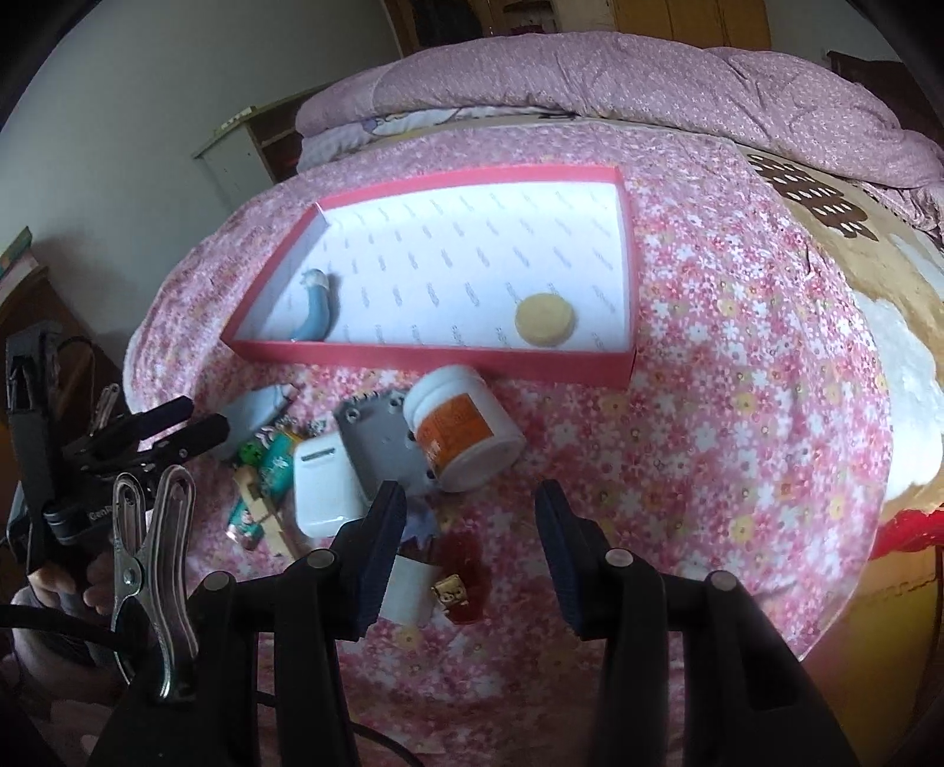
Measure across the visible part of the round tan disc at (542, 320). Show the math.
Physical size ≈ 3.2 cm
Endpoints: (515, 320), (574, 320)
Size in the image = 574 − 515 = 59 px
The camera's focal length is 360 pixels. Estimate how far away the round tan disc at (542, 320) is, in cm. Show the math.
Depth = focal length × physical size / size in the image = 360 × 3.2 / 59 = 19.5 cm
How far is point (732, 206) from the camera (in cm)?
21.7
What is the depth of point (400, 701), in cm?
12.0
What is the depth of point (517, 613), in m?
0.134
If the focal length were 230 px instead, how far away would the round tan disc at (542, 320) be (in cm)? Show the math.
Depth = focal length × physical size / size in the image = 230 × 3.2 / 59 = 12.5 cm
